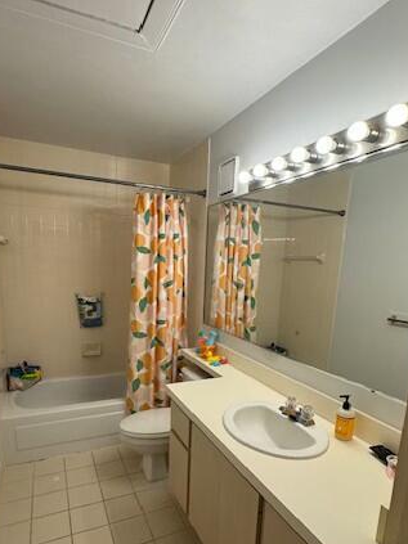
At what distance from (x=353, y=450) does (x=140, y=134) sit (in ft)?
7.83

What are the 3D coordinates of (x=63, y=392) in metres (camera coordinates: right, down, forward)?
(-1.31, 1.14, 2.83)

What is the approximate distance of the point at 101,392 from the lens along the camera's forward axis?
9.83 ft

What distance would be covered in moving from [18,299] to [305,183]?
7.94ft

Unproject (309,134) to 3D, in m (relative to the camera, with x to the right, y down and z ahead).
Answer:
(0.49, -0.62, 1.69)

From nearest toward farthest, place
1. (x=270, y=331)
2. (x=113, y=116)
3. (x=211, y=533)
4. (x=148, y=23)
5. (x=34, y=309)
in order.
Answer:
(x=211, y=533), (x=148, y=23), (x=270, y=331), (x=113, y=116), (x=34, y=309)

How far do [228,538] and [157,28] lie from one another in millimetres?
2006

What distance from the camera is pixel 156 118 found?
2.30 m

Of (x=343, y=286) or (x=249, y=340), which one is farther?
(x=249, y=340)

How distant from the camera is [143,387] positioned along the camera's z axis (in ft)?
7.86

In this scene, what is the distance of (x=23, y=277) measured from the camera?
2.76 m

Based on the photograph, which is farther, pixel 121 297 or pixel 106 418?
pixel 121 297

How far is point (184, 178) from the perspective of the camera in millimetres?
2963

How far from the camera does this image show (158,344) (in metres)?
2.48

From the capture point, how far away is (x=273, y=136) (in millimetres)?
1921

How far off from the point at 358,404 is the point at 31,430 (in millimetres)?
2102

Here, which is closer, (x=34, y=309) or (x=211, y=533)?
(x=211, y=533)

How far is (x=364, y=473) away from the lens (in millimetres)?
975

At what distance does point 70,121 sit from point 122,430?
2.07 meters

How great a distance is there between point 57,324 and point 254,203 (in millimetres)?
2036

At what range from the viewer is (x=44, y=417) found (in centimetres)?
214

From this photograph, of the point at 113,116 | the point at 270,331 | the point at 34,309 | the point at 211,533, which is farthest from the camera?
the point at 34,309

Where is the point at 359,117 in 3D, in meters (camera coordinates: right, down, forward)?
(0.61, -0.59, 1.45)
